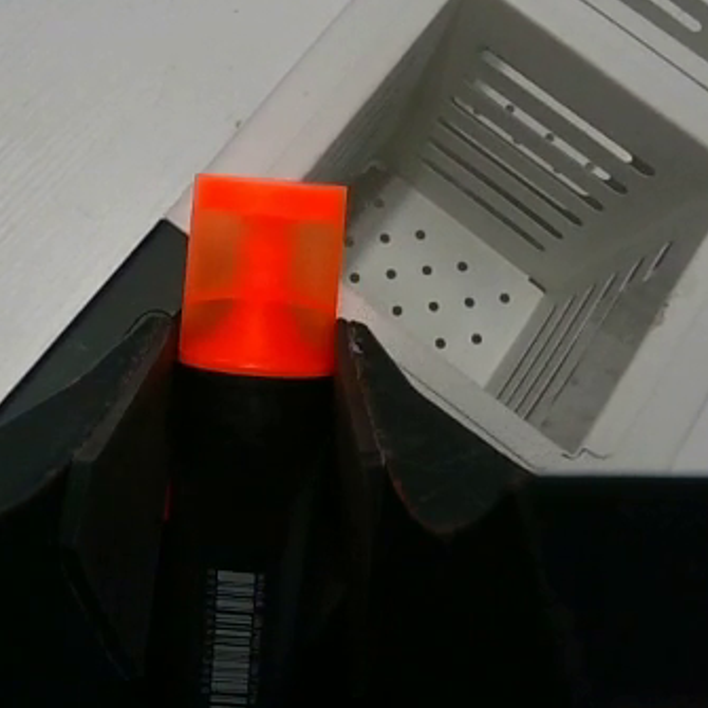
will need to grip the orange cap, how wide is it
Give it in millimetres. A rough figure will do.
25 millimetres
Work out how far the orange cap is from the camera's viewpoint. Give it in millimetres. A rough figure will do.
133 millimetres
